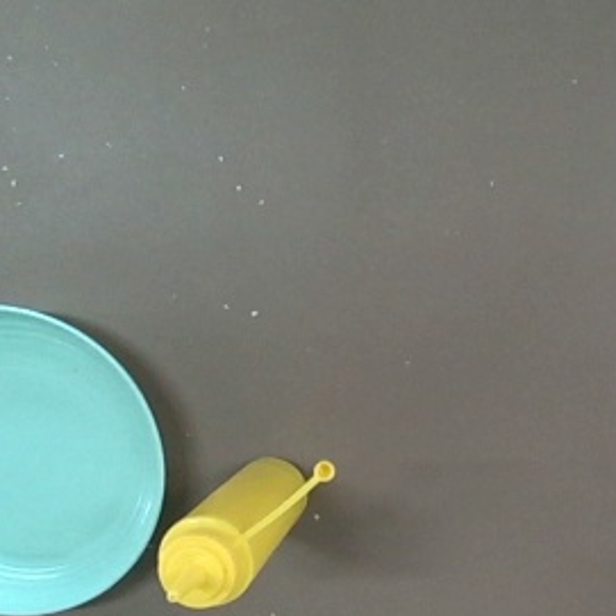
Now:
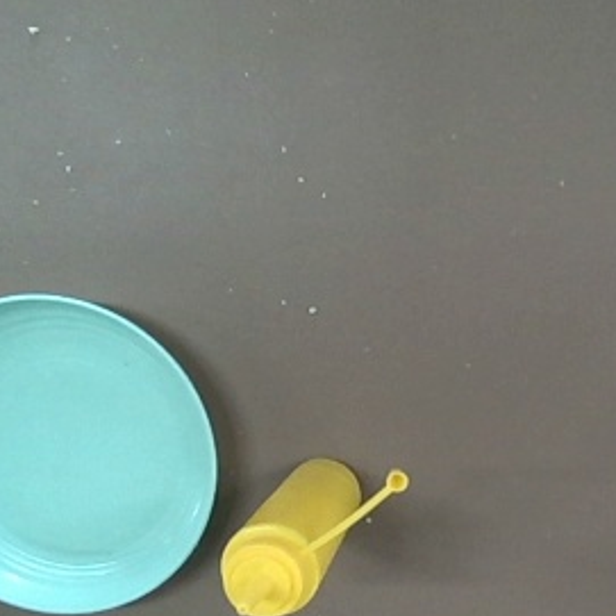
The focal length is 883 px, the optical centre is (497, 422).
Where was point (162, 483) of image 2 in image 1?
[113, 485]
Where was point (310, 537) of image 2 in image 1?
[243, 527]
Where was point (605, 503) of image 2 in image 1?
[546, 494]
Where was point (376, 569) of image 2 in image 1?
[326, 564]
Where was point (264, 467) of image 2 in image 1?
[213, 467]
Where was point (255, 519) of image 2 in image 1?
[193, 513]
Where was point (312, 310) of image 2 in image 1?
[254, 313]
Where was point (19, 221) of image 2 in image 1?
out of view
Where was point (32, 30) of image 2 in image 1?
out of view
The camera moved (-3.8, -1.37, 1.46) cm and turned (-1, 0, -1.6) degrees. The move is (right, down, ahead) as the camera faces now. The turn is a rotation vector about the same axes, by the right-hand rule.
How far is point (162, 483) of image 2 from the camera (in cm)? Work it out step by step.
Same point in image 1: (113, 485)
Lens distortion: small
Corrected for the turn = (113, 485) rotated by (1, 0, 1.6) degrees = (112, 459)
Disparity in x = 112 − 162 = -50 px
Pixels from centre = 112 − 497 = -385 px
Depth = (focal length × move right − pixels from centre × move ahead) ÷ disparity = (883 × (-3.8) − (-385) × 1.46) ÷ (-50) = (-3355.4 − (-562.1)) ÷ (-50) = -2793.3 ÷ (-50) = 55.9 cm
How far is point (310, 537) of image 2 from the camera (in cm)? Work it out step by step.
Same point in image 1: (243, 527)
Lens distortion: small
Corrected for the turn = (243, 527) rotated by (1, 0, 1.6) degrees = (241, 504)
Disparity in x = 241 − 310 = -69 px
Pixels from centre = 241 − 497 = -256 px
Depth = (focal length × move right − pixels from centre × move ahead) ÷ disparity = (883 × (-3.8) − (-256) × 1.46) ÷ (-69) = (-3355.4 − (-373.76)) ÷ (-69) = -2981.64 ÷ (-69) = 43.2 cm
